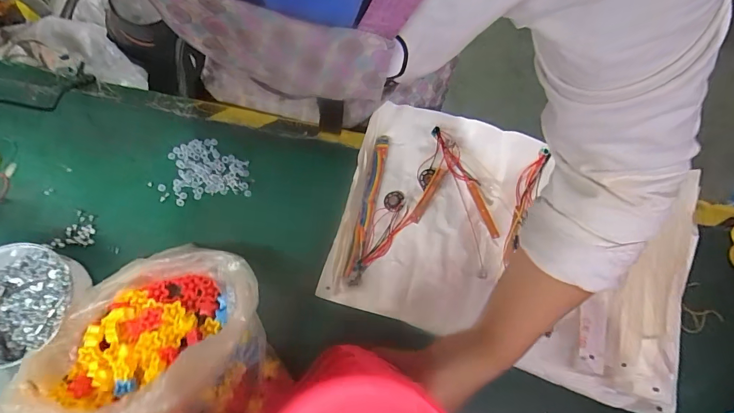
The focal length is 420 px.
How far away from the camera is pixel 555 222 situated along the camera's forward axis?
340 mm

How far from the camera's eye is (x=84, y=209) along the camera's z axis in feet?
1.91

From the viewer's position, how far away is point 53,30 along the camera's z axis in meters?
0.90

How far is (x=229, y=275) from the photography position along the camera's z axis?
51.8cm

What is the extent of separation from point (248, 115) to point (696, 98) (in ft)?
1.73

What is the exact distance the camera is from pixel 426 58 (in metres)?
0.29

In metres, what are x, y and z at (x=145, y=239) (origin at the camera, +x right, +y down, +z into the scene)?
(-0.301, 0.045, 0.564)

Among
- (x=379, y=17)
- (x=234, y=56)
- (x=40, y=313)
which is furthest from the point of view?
(x=40, y=313)

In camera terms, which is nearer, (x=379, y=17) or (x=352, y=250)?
(x=379, y=17)

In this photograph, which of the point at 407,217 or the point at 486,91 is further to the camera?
the point at 486,91

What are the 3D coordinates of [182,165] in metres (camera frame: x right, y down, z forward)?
(-0.264, -0.059, 0.594)

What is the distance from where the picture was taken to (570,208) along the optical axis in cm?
33.2

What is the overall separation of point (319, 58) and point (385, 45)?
0.05 metres

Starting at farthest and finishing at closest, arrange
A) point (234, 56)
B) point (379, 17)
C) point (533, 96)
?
1. point (533, 96)
2. point (234, 56)
3. point (379, 17)

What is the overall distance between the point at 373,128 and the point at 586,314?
1.174 feet

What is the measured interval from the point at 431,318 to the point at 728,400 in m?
0.39

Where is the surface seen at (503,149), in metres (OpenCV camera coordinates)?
(0.188, -0.078, 0.574)

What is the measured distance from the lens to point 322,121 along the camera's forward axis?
55.9 centimetres

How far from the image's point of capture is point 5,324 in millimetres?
526

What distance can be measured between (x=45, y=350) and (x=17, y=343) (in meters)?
0.09

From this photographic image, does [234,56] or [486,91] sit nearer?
[234,56]

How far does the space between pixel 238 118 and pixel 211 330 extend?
30.2 cm

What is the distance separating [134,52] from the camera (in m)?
0.91
